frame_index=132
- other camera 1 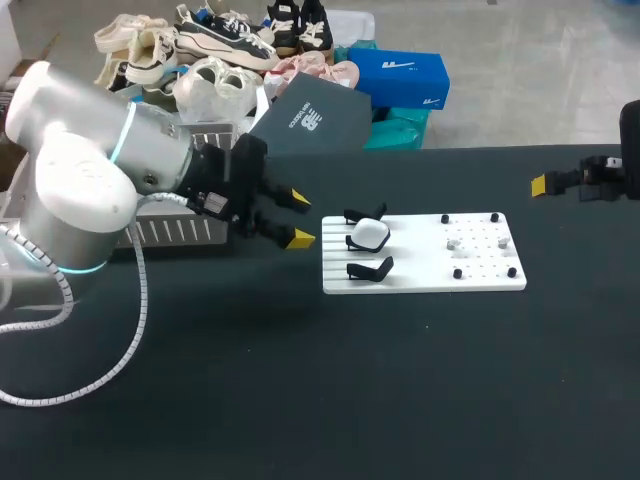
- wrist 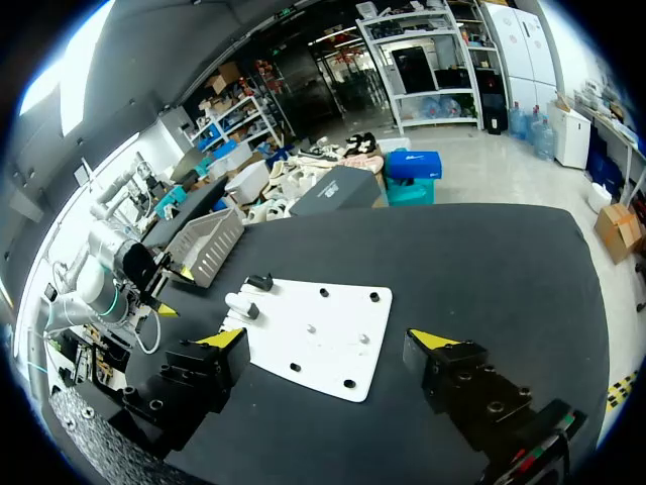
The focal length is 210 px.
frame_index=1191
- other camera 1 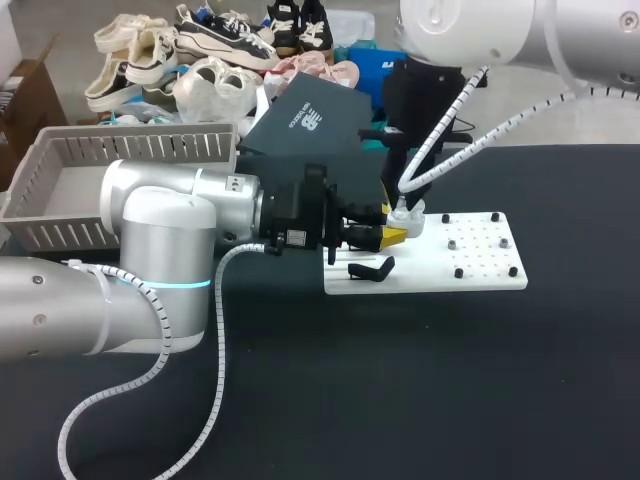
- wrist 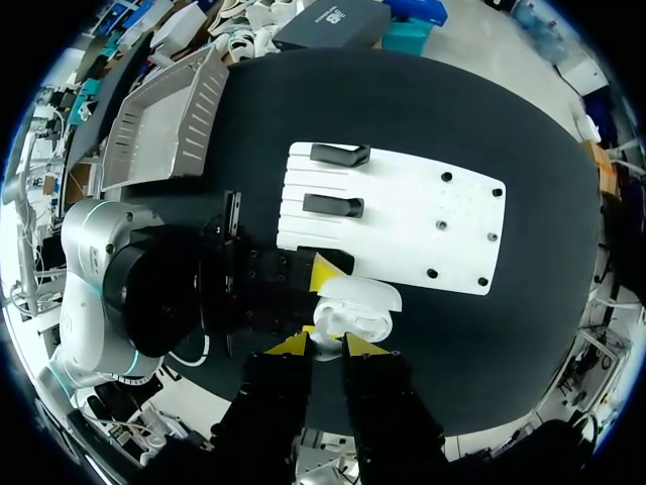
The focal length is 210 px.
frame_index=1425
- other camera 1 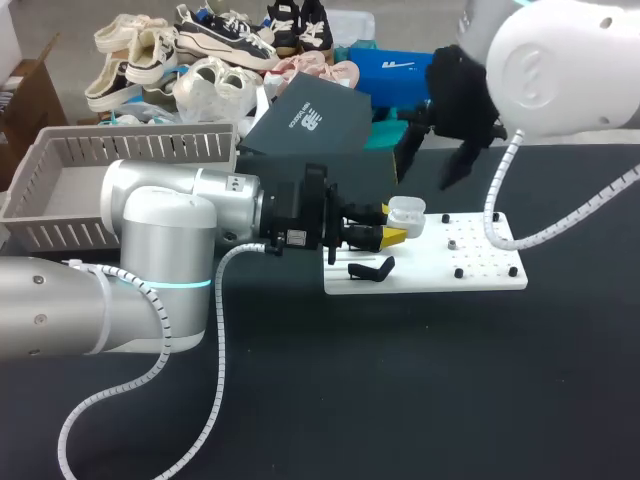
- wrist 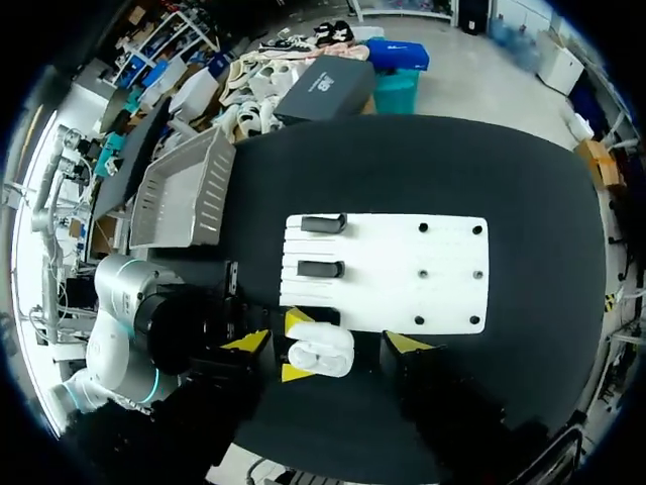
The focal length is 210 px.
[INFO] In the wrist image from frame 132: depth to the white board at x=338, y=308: 11.7 inches
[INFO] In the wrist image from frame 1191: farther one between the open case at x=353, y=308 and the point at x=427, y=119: the point at x=427, y=119
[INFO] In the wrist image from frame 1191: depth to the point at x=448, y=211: 9.0 inches
